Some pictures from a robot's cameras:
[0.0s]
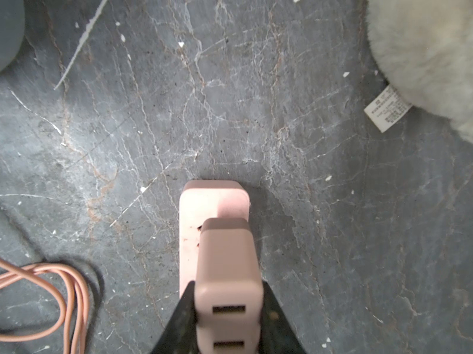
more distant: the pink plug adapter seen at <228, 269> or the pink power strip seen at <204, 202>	The pink power strip
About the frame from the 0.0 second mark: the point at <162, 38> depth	4.6 inches
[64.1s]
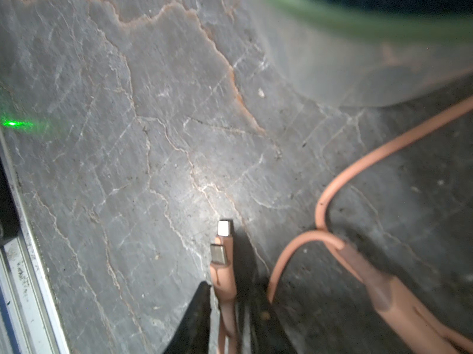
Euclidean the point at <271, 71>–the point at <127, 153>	3.5 inches
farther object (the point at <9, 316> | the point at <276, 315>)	The point at <9, 316>
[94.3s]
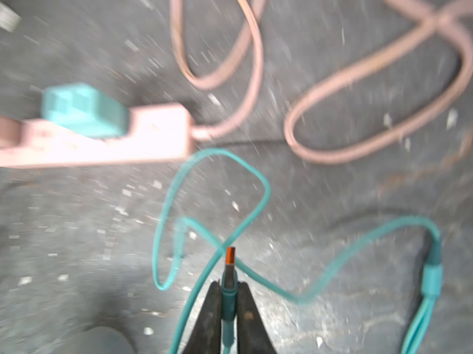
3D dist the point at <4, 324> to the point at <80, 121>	10.1 inches
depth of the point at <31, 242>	8.8 inches
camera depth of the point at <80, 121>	5.7 inches
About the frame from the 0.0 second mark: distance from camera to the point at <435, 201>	7.2 inches
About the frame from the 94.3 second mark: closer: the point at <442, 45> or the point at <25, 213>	The point at <442, 45>
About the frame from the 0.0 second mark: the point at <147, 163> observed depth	5.2 inches
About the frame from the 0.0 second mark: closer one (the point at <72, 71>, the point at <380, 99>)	The point at <72, 71>
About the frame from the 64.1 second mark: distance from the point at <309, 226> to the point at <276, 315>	1.4 inches
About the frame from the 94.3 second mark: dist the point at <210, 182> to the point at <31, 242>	8.7 inches
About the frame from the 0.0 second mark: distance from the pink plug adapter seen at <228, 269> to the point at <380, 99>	6.1 inches
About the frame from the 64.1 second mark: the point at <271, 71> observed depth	3.5 inches
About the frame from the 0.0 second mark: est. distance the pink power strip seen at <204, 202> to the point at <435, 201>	8.2 inches
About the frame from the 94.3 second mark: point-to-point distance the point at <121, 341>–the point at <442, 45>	15.6 inches
